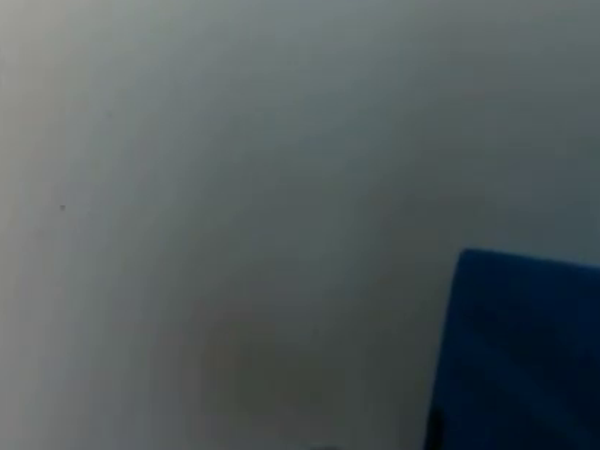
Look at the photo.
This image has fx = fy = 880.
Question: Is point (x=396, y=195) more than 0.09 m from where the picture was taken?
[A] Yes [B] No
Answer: A

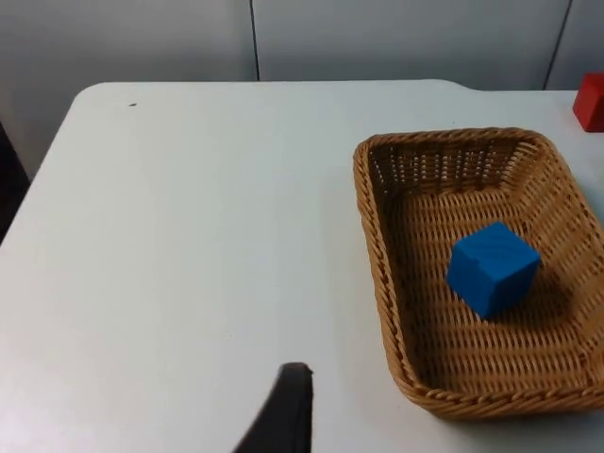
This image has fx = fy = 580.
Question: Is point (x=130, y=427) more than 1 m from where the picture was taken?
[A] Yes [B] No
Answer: B

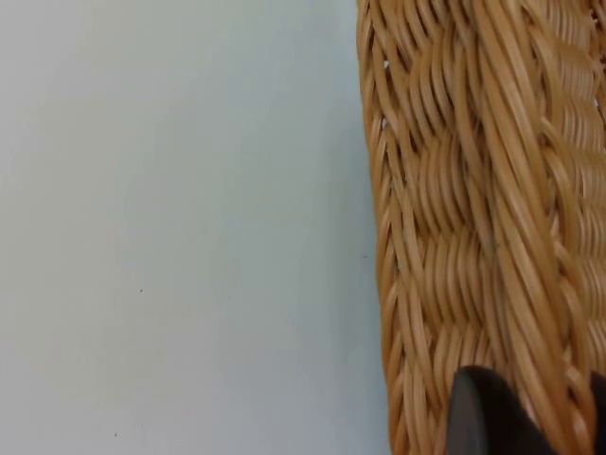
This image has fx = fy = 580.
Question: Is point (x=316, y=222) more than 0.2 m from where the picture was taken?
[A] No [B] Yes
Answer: B

